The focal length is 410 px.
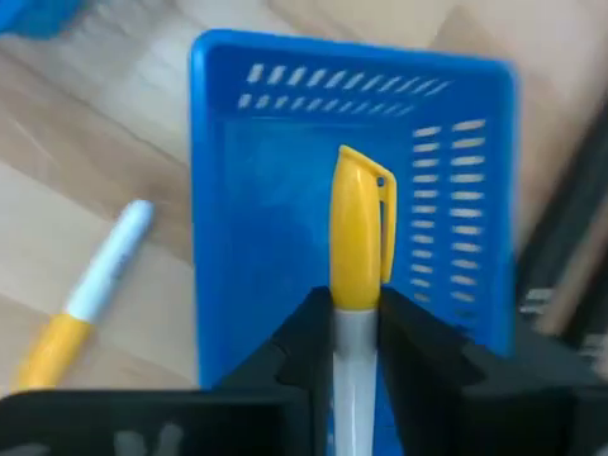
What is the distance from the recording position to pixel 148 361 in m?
0.18

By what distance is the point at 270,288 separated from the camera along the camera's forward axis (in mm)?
190

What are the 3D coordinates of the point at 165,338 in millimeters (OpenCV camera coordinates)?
(-61, 49, 181)

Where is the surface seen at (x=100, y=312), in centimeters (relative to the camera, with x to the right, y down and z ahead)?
(-8.3, 3.5, 17.0)

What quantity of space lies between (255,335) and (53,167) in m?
0.11

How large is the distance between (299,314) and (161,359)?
4.69 inches

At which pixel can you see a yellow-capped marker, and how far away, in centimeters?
[352,240], 9.7 centimeters

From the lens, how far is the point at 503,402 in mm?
47

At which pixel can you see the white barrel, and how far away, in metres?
(351, 323), 0.098 metres

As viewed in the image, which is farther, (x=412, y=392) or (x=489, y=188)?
(x=489, y=188)

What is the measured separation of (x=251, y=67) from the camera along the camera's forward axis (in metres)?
0.14

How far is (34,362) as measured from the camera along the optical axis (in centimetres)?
15.9

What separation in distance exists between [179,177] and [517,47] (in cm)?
18.7

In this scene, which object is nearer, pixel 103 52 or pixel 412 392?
pixel 412 392

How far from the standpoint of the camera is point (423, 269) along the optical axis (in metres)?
0.19

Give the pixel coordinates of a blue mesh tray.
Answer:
(276,228)

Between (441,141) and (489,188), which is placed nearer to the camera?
(489,188)

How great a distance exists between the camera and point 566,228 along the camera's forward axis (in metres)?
0.22

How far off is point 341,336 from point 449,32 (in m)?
0.17

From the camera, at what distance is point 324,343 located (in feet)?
0.26

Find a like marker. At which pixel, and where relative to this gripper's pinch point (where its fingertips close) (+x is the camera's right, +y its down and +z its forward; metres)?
[85, 310], offset (-0.100, 0.014, 0.055)
